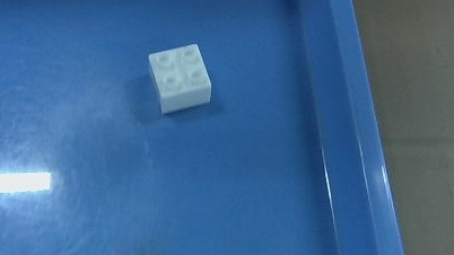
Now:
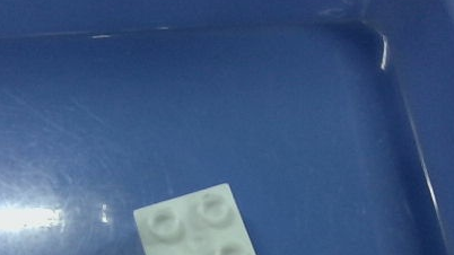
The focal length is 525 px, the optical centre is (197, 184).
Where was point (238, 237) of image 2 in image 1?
[200, 68]
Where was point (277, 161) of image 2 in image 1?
[226, 42]
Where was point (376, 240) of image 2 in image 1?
[276, 82]
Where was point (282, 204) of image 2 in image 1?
[227, 63]
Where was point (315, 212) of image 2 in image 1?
[244, 67]
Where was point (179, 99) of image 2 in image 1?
[173, 8]
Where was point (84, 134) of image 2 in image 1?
[121, 25]
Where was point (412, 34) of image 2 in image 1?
out of view
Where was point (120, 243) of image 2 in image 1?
[140, 78]
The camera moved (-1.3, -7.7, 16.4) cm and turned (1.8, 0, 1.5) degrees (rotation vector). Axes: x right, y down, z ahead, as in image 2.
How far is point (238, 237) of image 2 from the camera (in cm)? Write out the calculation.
In image 1: (200, 68)
Lens distortion: small
With the camera's turn undone = (200, 68) rotated by (-1.8, 0, -1.5) degrees = (197, 85)
Shift in y = 85 - 237 = -152 px
Pixels from centre = 85 - 184 = -99 px
Depth = (focal length * move down - pixels from centre * move ahead) / shift = (525 * (-7.7) - (-99) * 16.4) / (-152) = (-4042.5 - (-1623.6)) / (-152) = -2418.9 / (-152) = 15.9 cm
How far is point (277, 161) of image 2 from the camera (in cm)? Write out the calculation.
In image 1: (226, 42)
Lens distortion: small
With the camera's turn undone = (226, 42) rotated by (-1.8, 0, -1.5) degrees = (222, 59)
Shift in y = 59 - 161 = -102 px
Pixels from centre = 59 - 184 = -125 px
Depth = (focal length * move down - pixels from centre * move ahead) / shift = (525 * (-7.7) - (-125) * 16.4) / (-102) = (-4042.5 - (-2050)) / (-102) = -1992.5 / (-102) = 19.5 cm
